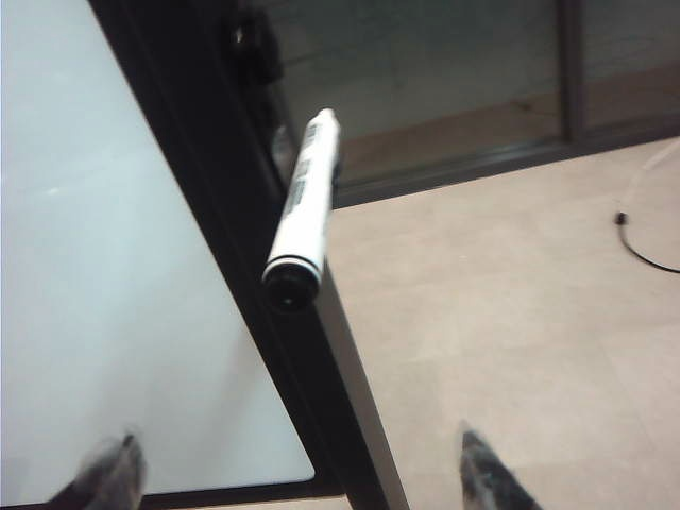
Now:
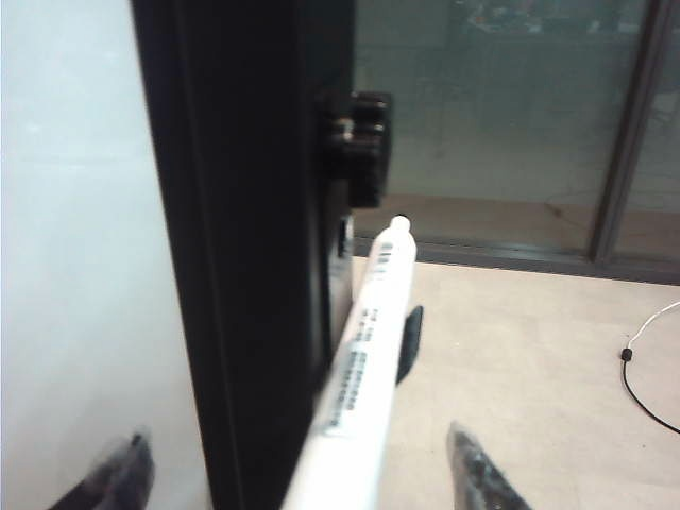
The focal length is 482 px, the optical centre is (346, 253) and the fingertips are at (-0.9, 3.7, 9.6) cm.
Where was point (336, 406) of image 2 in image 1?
[290, 205]
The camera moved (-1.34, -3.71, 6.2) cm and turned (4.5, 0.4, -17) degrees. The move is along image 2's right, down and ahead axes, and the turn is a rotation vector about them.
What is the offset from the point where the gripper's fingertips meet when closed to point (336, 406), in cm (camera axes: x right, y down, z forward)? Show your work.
Match in image 1: (290, 205)
Lens distortion: small
Corrected for the turn = (290, 205) rotated by (-4.5, -0.4, 17) degrees = (298, 228)
Shift in y = 228 − 406 = -178 px
Pixels from centre = 228 − 253 = -25 px
Depth = (focal length × move down − pixels from centre × move ahead) ÷ shift = (482 × (-3.71) − (-25) × 6.2) ÷ (-178) = (-1788.22 − (-155)) ÷ (-178) = -1633.22 ÷ (-178) = 9.2 cm
Right of the camera = (x − centre x) × depth ÷ focal length = (336 − 346) × 9.2 ÷ 482 = -0.2 cm
Down from the camera = (y − centre y) × depth ÷ focal length = (406 − 253) × 9.2 ÷ 482 = 2.9 cm
Offset = (right, down, depth) − fingertips = (-0.2, 2.9, 9.2) − (-0.9, 3.7, 9.6) = (0.7, -0.8, -0.4) cm
Between the fingers? yes
